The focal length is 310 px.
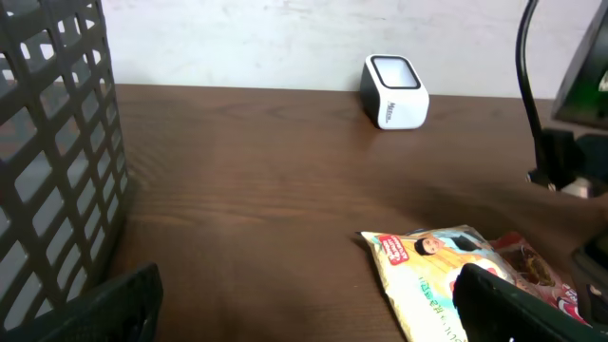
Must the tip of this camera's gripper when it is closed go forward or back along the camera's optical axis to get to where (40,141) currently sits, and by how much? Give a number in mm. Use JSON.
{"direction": "forward", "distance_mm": 62}

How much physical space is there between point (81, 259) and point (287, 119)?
13.90 inches

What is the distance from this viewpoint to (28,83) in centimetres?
14.5

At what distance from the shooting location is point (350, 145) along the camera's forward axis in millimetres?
461

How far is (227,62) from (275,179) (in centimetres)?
28.8

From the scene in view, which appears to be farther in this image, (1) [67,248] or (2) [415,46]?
(2) [415,46]

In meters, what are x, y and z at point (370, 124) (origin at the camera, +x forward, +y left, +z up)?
(0.520, -0.107, 0.079)

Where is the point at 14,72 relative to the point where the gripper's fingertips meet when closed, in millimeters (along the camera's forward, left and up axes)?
(42, 130, 78)

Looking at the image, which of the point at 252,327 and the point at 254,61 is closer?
the point at 252,327

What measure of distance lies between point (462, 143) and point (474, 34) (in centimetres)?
24.2

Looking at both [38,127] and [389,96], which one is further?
[389,96]

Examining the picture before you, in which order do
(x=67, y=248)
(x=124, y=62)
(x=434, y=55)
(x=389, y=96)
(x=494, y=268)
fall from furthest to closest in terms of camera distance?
(x=434, y=55) > (x=124, y=62) > (x=389, y=96) > (x=494, y=268) > (x=67, y=248)

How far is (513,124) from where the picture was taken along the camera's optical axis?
57.7 cm

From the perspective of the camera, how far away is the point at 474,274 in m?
0.085

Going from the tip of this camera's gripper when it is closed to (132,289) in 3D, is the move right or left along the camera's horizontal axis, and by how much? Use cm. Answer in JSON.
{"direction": "left", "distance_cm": 4.7}

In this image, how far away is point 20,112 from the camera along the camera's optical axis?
0.150 meters

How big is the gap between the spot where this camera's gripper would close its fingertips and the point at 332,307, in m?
0.183

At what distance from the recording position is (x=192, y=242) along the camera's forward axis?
0.971 feet

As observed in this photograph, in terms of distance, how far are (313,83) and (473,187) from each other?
34.4cm

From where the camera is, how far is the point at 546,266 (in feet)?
0.907

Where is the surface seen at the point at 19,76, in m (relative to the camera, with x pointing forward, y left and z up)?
(0.139, 0.131, 0.043)

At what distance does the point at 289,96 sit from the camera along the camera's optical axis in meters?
0.578

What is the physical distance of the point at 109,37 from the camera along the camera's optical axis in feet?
1.666

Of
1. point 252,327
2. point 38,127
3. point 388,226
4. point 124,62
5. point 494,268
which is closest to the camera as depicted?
point 38,127

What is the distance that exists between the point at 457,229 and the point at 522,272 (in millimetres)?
63

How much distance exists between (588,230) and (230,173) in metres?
0.438

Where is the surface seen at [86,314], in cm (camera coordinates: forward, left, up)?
(6.8, 4.9, -3.2)
